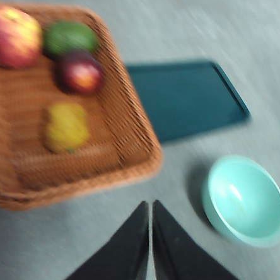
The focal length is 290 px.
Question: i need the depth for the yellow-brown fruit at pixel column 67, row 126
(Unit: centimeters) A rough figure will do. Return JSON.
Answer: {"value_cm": 34}

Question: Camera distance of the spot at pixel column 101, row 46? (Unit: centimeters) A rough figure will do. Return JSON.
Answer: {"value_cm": 44}

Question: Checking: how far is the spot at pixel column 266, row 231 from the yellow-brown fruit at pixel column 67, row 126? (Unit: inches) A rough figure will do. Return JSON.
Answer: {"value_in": 11}

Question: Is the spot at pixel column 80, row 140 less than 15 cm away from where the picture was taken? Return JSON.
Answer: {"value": false}

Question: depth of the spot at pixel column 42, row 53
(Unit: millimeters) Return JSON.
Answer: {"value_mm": 439}

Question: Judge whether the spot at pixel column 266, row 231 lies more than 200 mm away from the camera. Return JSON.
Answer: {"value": true}

